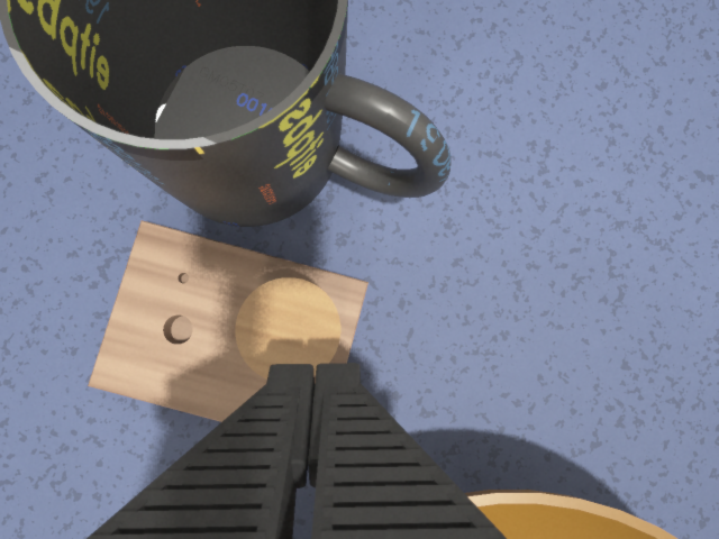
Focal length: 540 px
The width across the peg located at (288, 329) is 3 centimeters.
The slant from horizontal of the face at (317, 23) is 89 deg.
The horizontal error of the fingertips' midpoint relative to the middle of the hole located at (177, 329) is 6 centimeters.
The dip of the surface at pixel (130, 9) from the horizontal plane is 90 deg.
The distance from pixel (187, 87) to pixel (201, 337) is 10 centimeters.
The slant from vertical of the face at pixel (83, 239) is 90 deg.
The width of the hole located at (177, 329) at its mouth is 1 centimeter.
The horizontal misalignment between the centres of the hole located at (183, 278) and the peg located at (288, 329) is 5 centimeters.
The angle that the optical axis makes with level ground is 84 deg.
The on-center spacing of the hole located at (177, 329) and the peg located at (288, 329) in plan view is 4 centimeters.
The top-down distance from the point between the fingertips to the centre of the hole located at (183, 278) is 6 centimeters.
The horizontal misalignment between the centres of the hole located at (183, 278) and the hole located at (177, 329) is 2 centimeters.
